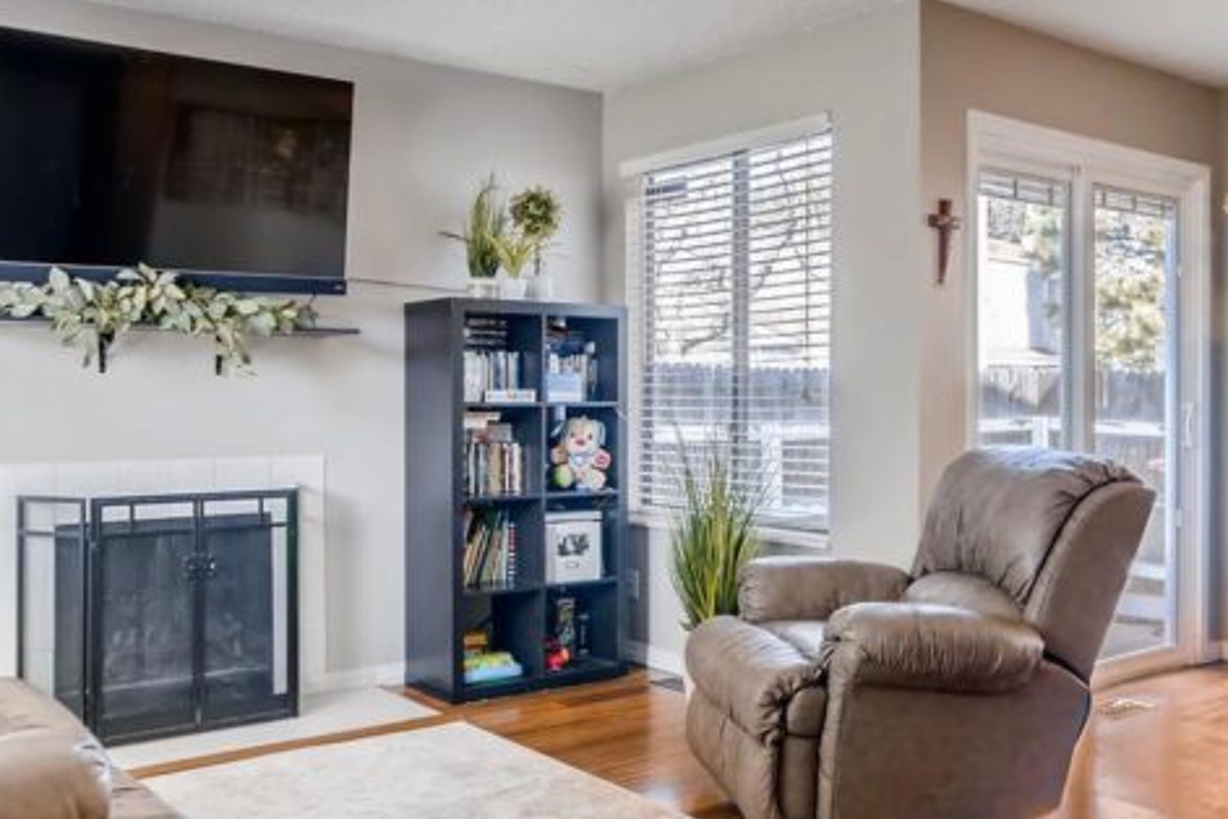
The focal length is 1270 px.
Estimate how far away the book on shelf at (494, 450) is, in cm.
502.7
